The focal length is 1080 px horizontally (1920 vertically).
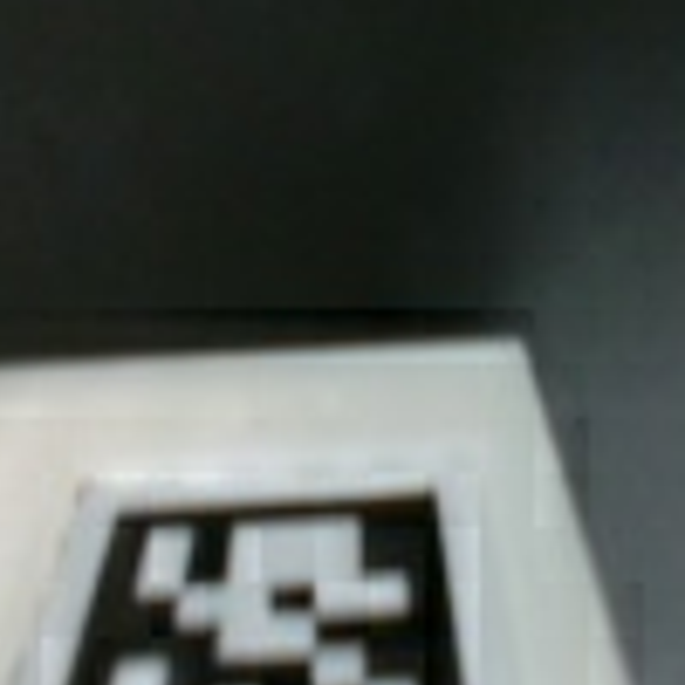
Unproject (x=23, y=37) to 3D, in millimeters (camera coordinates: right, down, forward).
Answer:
(-28, -15, 98)

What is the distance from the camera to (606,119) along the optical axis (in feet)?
0.327

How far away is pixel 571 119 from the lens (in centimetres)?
10.0

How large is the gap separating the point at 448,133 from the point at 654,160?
19 mm

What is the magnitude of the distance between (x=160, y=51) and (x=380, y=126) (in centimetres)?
2.0

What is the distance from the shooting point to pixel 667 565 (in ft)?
0.354

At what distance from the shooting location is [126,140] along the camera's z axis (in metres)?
0.099

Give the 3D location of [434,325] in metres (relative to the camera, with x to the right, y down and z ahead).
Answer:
(0.009, -0.001, 0.103)

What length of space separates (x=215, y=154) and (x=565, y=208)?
0.108 feet

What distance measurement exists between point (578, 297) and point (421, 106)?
0.061 ft

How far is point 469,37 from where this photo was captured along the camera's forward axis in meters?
0.098

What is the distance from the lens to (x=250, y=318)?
103 millimetres

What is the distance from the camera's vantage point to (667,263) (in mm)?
102

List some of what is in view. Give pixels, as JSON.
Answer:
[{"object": "tag", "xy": [277, 640]}]

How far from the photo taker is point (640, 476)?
0.106 m
